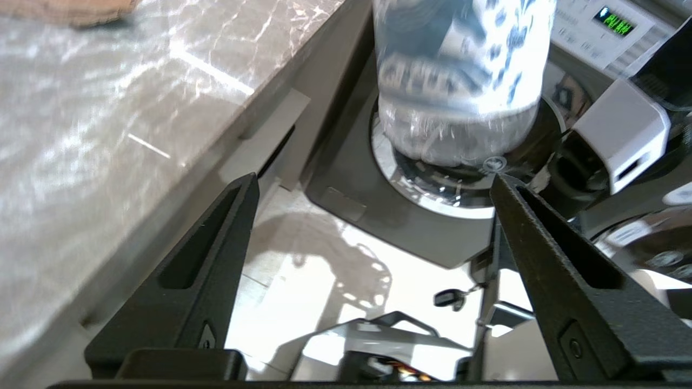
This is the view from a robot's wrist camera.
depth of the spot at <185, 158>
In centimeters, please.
28.9
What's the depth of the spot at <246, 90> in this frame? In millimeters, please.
353
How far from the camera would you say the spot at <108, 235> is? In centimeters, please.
23.8
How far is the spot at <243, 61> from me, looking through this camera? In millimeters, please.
373
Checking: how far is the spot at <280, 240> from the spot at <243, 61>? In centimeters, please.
92.9
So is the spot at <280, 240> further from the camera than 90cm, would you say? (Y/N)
Y
